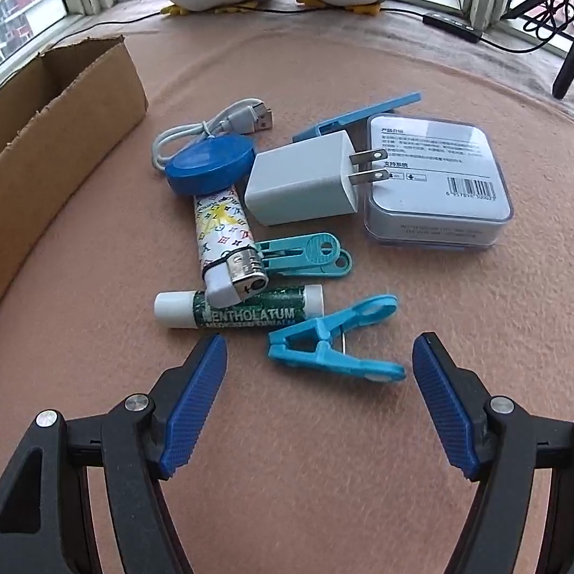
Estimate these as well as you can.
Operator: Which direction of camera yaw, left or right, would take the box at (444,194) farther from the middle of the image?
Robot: Left.
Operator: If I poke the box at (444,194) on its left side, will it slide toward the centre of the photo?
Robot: No.
